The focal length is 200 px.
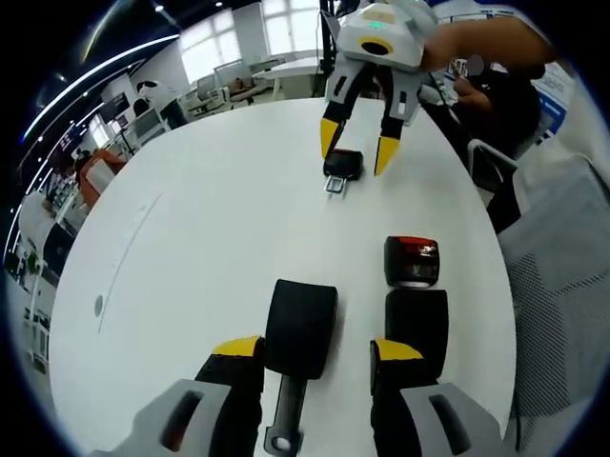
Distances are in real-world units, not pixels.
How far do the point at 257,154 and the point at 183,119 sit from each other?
2.75 meters

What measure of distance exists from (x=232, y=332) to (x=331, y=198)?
7.27 inches

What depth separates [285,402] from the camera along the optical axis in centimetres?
12.0

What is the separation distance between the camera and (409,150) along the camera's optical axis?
291 mm

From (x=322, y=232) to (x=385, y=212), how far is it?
0.08m

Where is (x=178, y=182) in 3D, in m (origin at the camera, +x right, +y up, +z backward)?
(-0.259, 0.118, -0.313)

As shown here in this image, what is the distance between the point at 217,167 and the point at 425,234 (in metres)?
0.34

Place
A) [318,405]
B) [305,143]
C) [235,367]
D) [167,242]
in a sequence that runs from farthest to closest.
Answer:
[305,143], [167,242], [318,405], [235,367]

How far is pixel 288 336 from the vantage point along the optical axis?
0.13 meters

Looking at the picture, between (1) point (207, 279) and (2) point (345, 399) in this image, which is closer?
(2) point (345, 399)

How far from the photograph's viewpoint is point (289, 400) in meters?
0.12

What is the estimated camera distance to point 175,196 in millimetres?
289

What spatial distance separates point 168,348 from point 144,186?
0.40m

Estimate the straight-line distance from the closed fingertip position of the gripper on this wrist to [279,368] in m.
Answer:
0.04

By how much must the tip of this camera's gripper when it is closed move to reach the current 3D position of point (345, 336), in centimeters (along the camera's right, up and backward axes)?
(2.3, -1.9, -3.9)

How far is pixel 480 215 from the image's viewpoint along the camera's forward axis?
0.21 meters

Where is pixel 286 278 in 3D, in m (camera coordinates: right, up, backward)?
(-0.026, -0.033, -0.189)

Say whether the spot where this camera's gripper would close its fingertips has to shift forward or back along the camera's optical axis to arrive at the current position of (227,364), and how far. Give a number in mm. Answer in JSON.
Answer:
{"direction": "back", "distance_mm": 43}

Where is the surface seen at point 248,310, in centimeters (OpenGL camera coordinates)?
(-6.0, -6.3, -17.4)

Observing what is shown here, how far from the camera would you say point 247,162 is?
0.31 m

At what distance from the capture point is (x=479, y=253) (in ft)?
0.58

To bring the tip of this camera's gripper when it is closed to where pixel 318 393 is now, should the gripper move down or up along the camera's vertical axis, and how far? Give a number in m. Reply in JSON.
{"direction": "down", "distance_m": 0.061}

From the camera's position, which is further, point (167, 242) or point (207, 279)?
point (167, 242)

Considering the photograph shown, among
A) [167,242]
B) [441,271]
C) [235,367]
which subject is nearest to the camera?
[235,367]

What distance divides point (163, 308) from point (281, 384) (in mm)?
160

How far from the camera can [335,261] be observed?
19.4 centimetres

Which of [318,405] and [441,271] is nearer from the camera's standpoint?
[318,405]
